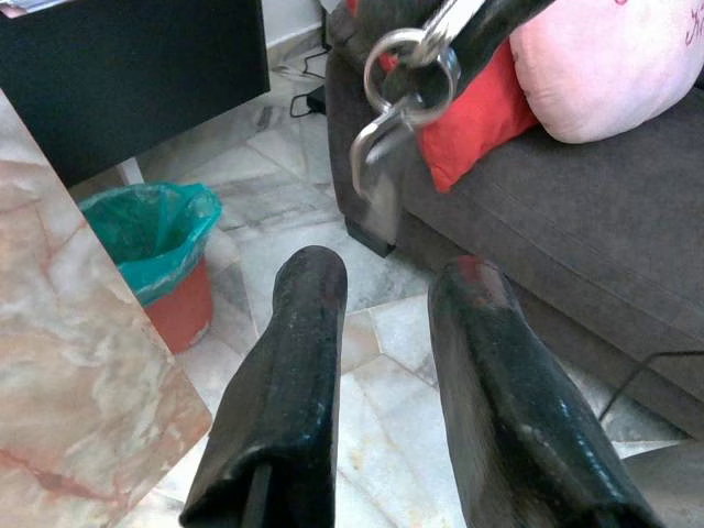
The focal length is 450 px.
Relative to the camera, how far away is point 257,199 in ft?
3.96

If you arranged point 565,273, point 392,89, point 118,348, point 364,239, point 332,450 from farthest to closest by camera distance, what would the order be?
point 364,239
point 565,273
point 118,348
point 392,89
point 332,450

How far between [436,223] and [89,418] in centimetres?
63.0

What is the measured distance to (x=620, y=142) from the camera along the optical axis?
2.285 feet

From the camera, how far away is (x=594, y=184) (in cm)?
66.9

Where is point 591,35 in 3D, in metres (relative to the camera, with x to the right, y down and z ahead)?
(0.304, -0.301, 0.568)

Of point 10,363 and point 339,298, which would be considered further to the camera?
point 10,363

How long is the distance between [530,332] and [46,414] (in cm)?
44.0

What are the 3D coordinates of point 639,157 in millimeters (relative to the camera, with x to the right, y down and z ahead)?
(439, -170, 681)

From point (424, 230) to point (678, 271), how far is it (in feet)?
1.41

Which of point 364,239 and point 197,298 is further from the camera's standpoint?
point 364,239

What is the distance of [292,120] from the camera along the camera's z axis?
1434 millimetres

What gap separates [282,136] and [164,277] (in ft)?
2.60

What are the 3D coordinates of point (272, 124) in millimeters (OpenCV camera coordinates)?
(-273, -455, 1412)

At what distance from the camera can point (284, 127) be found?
141.0 centimetres

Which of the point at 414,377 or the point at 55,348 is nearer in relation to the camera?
the point at 55,348

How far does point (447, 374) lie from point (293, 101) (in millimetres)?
1552

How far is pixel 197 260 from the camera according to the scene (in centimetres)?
75.6

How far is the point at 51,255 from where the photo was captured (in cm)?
31.5

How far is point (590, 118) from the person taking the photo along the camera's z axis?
620 mm

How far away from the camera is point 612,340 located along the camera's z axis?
0.72 metres

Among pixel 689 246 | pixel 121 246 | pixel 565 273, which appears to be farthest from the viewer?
pixel 121 246

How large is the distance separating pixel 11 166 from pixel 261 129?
3.886 ft
